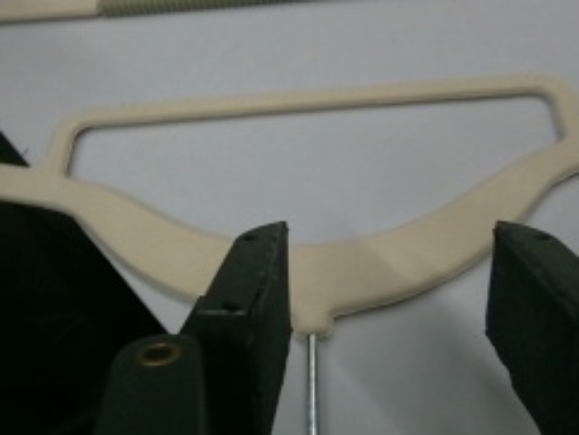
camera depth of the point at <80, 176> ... 0.16 metres
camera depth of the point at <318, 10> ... 0.18 metres
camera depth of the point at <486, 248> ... 0.12 metres
